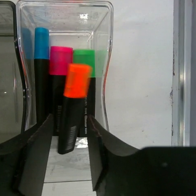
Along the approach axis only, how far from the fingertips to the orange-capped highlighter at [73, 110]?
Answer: 0.8 inches
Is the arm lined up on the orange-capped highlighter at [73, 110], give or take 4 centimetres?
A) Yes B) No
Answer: A) Yes
